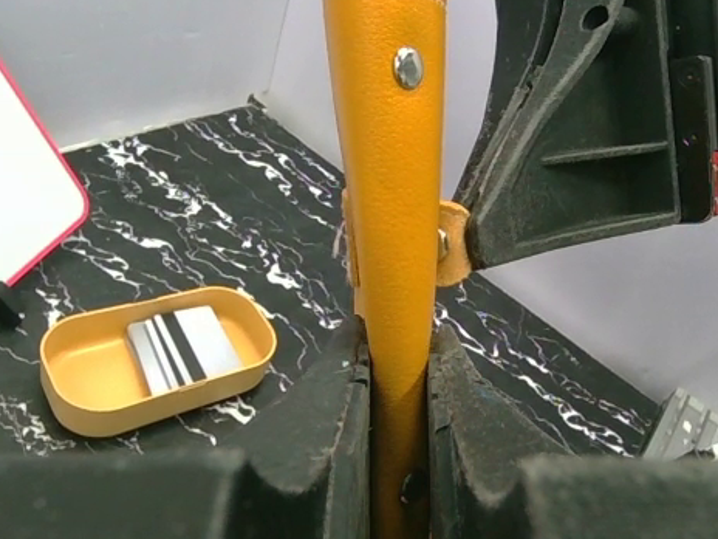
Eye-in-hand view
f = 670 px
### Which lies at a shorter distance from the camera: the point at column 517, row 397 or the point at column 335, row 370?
the point at column 335, row 370

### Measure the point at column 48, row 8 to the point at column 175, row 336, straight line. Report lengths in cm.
37.3 cm

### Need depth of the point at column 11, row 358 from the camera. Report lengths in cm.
57.4 cm

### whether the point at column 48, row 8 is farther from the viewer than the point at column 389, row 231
yes

